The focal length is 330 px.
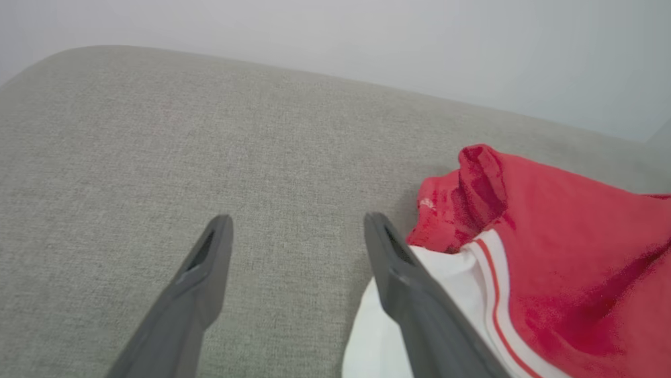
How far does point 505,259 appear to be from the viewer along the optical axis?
0.198 meters

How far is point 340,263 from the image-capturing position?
0.199 m

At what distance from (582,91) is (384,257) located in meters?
0.717

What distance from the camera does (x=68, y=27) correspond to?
0.454m

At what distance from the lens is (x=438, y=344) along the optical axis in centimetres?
6.8

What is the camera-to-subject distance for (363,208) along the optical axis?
0.232 meters

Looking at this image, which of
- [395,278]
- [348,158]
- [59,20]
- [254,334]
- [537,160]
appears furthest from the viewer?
[59,20]

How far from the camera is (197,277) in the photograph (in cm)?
7.6

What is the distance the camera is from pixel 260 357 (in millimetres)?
156

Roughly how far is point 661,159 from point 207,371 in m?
0.526

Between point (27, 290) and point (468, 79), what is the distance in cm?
62.6

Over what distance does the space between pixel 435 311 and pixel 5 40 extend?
2.377 feet

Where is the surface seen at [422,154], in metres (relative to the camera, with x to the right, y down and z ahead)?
(0.075, -0.030, 0.295)

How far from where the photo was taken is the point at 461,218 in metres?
0.230

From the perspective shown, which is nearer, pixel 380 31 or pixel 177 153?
pixel 177 153

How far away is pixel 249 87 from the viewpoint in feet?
1.072

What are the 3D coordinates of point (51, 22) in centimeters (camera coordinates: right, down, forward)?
(-44.0, -25.8, 44.4)

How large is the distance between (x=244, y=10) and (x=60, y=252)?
1.394 feet

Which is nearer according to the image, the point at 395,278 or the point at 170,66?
the point at 395,278

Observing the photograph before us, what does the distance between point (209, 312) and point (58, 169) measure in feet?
0.673

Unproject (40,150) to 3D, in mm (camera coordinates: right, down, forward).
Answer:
(-213, -27, 212)

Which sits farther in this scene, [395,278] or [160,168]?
[160,168]

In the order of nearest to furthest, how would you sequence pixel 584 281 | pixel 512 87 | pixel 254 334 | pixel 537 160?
pixel 254 334 → pixel 584 281 → pixel 537 160 → pixel 512 87
